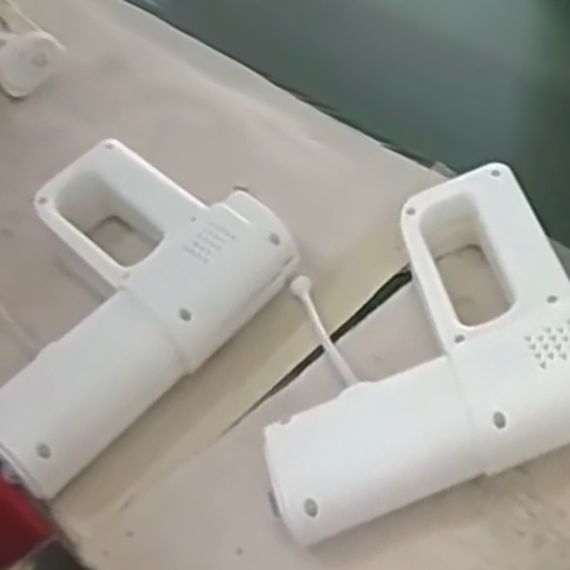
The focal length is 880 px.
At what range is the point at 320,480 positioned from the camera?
0.471 meters

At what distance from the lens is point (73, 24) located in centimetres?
88.1

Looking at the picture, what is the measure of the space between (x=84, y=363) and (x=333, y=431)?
0.520ft

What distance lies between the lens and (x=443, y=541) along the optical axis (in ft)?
1.581

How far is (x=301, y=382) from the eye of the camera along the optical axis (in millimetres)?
578

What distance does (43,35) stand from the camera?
0.831 m

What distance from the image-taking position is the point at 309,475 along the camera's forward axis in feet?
1.554

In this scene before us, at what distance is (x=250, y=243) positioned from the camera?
0.581 metres

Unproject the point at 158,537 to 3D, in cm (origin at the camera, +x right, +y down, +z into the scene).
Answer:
(-6.7, 13.8, 53.0)

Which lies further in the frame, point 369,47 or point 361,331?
point 369,47

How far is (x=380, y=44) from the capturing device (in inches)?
48.87

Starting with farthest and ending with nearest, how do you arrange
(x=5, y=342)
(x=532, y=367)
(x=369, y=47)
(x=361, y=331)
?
(x=369, y=47) → (x=5, y=342) → (x=361, y=331) → (x=532, y=367)

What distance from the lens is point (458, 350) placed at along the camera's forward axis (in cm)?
49.4

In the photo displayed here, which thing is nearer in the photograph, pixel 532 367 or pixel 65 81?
pixel 532 367

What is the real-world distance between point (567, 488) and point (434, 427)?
0.291 ft

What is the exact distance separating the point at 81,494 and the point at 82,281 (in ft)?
0.561

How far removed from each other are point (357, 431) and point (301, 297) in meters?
0.144

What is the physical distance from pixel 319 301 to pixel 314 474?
17.6 centimetres

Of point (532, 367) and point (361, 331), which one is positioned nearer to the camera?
point (532, 367)

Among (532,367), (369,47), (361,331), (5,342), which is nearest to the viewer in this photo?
(532,367)

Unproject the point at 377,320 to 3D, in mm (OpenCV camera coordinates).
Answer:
(62, 23, 593)

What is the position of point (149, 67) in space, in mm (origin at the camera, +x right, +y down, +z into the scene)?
(-129, -209, 855)

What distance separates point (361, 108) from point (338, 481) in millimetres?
903
